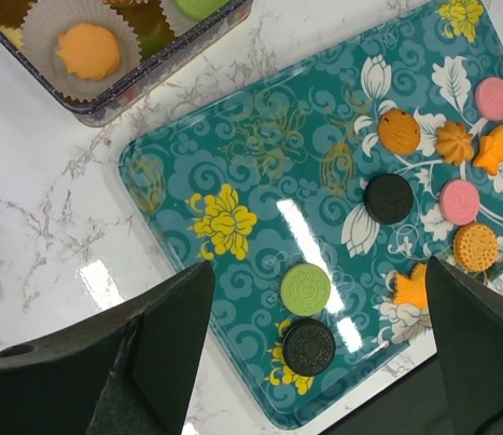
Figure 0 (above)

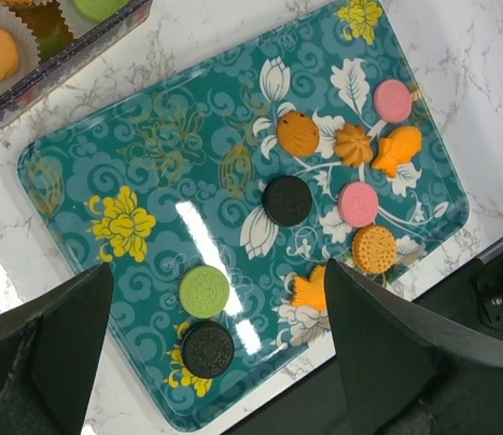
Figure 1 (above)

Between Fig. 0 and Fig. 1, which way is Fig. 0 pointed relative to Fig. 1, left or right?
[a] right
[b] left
b
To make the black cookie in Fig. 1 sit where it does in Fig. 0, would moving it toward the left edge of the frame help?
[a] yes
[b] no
b
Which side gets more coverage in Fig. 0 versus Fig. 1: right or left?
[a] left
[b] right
a
